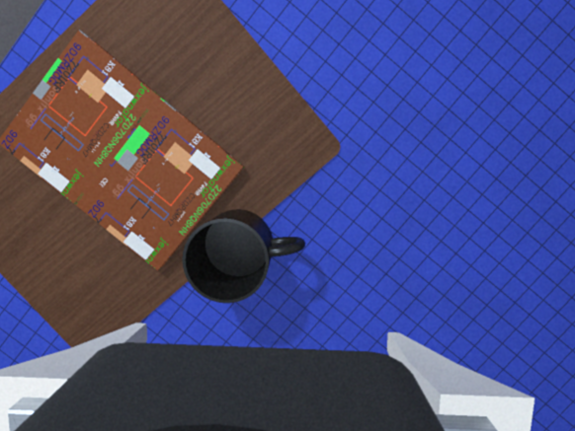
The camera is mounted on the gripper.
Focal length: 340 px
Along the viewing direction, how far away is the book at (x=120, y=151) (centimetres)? 37 centimetres
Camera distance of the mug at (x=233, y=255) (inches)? 16 inches
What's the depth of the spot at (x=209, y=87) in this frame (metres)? 0.37 metres
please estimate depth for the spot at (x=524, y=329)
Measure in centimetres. 41 centimetres
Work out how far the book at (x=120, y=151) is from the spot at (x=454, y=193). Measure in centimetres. 38 centimetres
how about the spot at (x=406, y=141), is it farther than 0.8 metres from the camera No
